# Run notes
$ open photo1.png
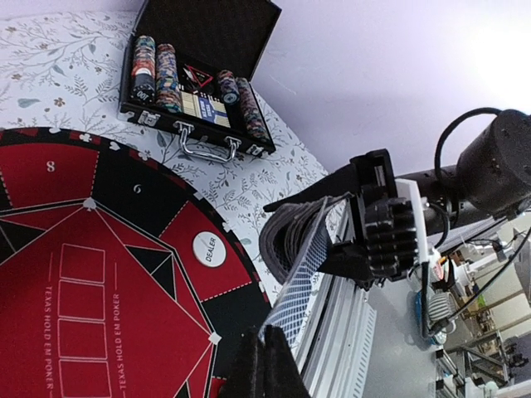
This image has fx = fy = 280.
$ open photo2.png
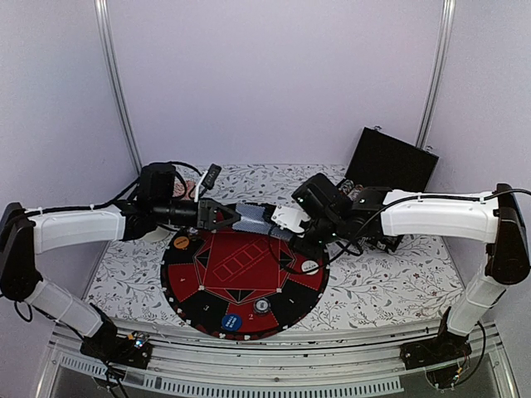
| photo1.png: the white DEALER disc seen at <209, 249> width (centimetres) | 4.8 |
